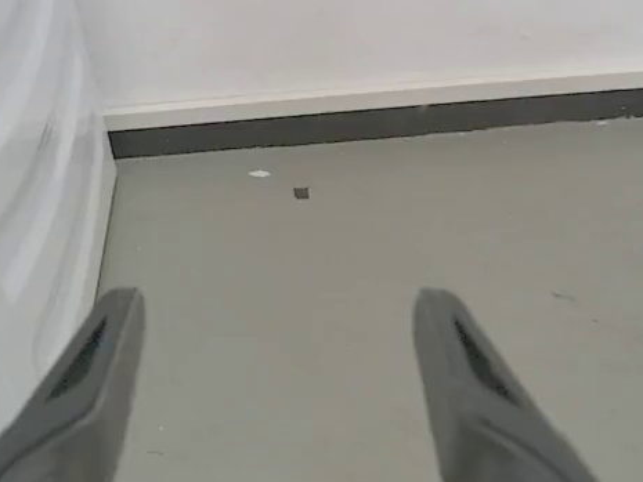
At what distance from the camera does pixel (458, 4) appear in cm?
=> 77.6 cm
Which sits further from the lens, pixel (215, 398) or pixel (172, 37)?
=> Pixel (172, 37)
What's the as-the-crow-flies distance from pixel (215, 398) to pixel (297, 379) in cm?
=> 7.6 cm
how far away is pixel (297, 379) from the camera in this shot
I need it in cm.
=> 60.6 cm
